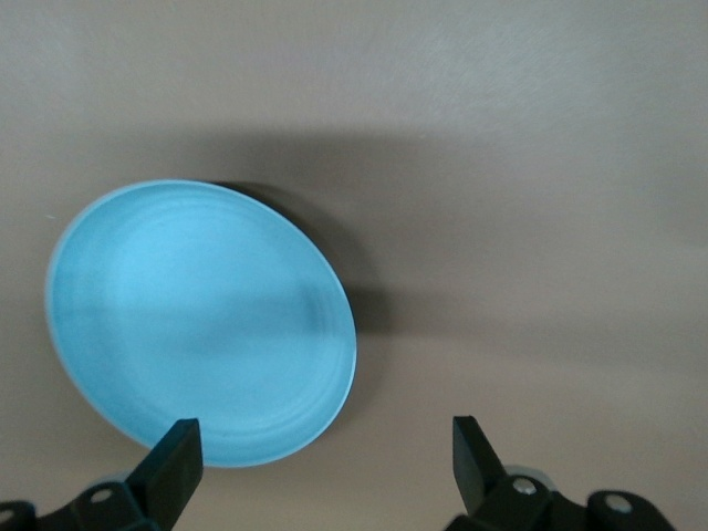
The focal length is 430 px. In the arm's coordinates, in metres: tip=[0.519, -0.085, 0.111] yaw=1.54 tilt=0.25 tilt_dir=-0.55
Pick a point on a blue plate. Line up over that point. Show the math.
Blue plate: pixel (199, 321)
Where the gripper would land: (360, 303)
Offset right in the picture ~ -0.108 m
Offset up in the picture ~ -0.016 m
Picture right, in the arm's axes = (cos(yaw), sin(yaw)) = (cos(1.54), sin(1.54)) = (0.031, 1.000)
Picture up, in the arm's axes = (-sin(yaw), cos(yaw)) = (-1.000, 0.031)
Move = offset right * picture right + offset up * picture up = -0.108 * (0.031, 1.000) + (-0.016) * (-1.000, 0.031) = (0.013, -0.108) m
New position = tip + move = (0.519, -0.085) + (0.013, -0.108) = (0.532, -0.193) m
Length of the move = sqrt(0.013**2 + (-0.108)**2) = 0.109 m
Lined up before the move (within 0.02 m)? 0.109 >= 0.02, so no
